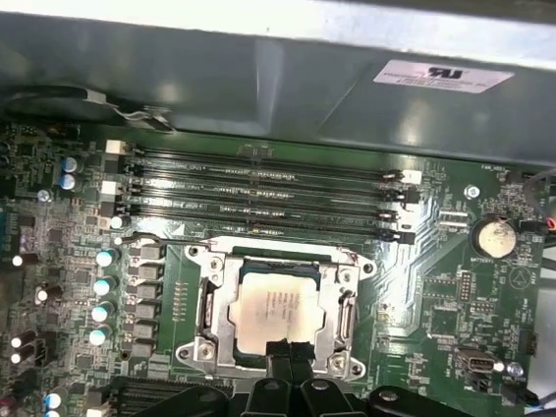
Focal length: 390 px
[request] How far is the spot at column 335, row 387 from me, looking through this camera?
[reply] 11.0 centimeters.
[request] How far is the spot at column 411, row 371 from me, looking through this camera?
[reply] 21.7 centimeters.
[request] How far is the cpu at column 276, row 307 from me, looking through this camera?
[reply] 20.5 centimeters.
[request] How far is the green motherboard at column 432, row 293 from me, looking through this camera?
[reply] 21.7 centimeters.
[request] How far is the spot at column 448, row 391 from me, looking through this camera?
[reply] 21.8 centimeters.
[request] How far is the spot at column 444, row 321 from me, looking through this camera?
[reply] 21.7 centimeters.
